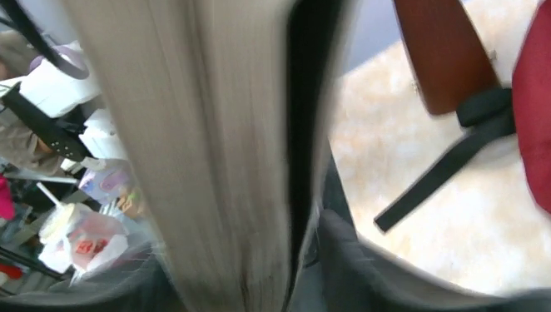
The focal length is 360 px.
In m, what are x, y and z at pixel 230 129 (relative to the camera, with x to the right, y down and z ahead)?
(-0.008, -0.005, 0.063)

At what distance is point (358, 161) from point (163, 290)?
44.0 cm

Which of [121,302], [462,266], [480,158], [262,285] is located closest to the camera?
[121,302]

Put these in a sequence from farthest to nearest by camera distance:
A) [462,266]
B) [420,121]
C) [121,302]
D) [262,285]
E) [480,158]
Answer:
1. [420,121]
2. [480,158]
3. [462,266]
4. [262,285]
5. [121,302]

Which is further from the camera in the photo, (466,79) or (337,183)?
(337,183)

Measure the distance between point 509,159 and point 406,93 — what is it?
19.3 centimetres

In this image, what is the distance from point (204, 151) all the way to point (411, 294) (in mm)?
47

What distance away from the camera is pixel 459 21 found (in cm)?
39.3

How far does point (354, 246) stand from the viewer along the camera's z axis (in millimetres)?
102

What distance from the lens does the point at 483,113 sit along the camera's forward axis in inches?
14.95

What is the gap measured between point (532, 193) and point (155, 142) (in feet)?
1.10

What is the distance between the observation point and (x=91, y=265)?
0.60m

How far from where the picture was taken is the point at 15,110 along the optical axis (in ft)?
1.43

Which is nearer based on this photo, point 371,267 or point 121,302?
point 121,302

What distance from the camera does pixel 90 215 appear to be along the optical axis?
638mm

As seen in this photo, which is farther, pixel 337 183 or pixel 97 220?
pixel 97 220

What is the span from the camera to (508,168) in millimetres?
362

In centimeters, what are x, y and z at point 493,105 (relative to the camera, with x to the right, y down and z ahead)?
(22.7, -5.3, 37.5)

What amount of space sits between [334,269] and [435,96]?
399 mm

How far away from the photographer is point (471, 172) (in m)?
0.38

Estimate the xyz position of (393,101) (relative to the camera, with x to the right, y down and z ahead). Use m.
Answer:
(0.174, -0.079, 0.535)

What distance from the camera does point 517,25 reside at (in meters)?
0.48

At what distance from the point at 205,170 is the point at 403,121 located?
0.47m
